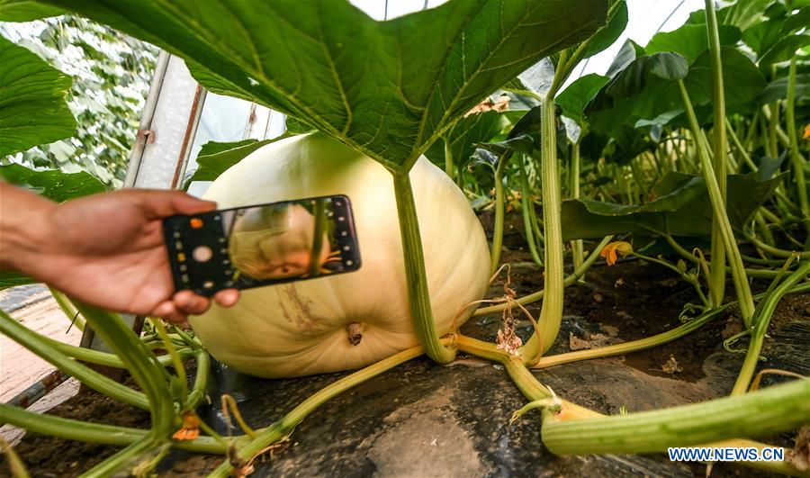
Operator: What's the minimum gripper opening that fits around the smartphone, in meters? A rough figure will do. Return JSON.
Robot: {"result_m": 0.07}
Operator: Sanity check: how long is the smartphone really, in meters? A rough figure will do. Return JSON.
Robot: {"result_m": 0.16}
